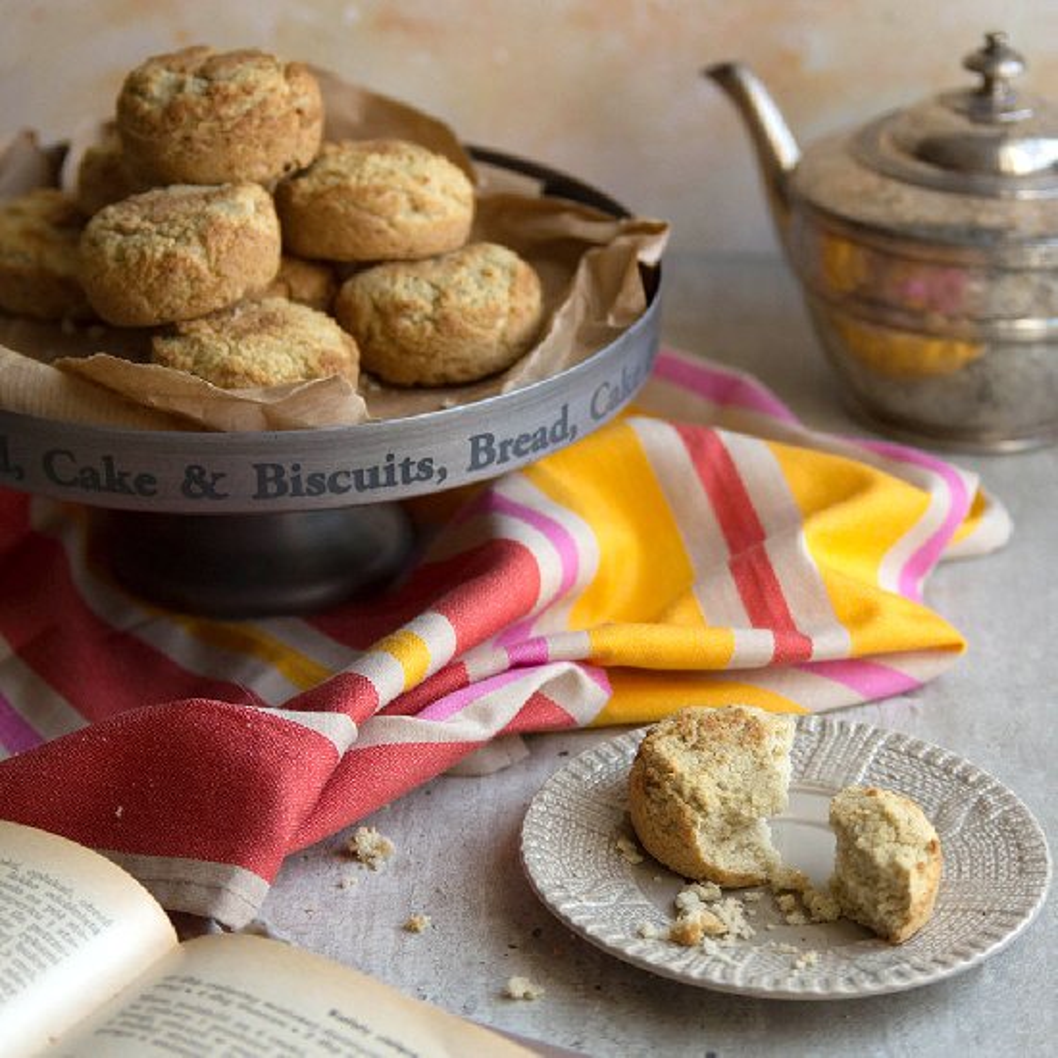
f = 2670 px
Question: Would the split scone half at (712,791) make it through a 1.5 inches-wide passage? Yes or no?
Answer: No.

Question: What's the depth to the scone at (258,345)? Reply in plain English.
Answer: It's 34 inches away.

